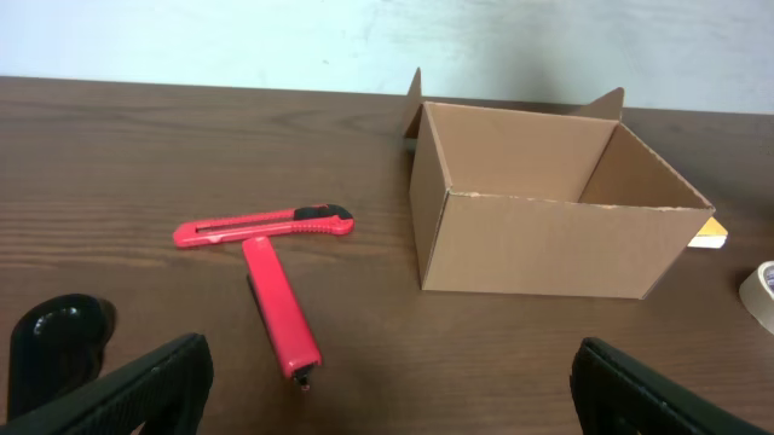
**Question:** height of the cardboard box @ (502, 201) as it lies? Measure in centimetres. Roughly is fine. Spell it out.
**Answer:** Ten centimetres

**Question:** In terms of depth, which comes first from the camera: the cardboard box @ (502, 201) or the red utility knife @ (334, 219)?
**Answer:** The cardboard box

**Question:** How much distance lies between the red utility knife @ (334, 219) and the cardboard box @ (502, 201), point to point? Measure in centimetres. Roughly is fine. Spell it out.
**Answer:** Sixteen centimetres

